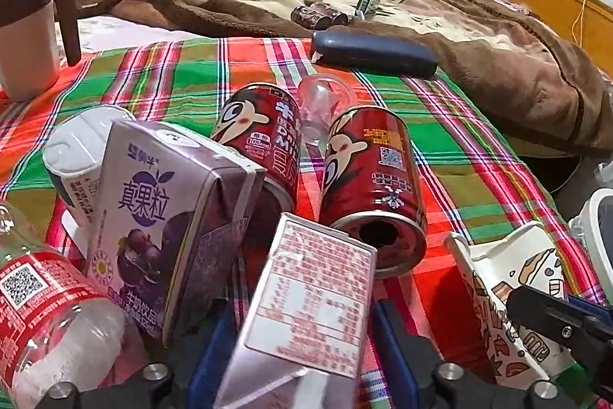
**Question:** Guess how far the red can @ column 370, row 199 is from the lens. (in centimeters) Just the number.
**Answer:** 13.3

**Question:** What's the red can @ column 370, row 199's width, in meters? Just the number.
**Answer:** 0.045

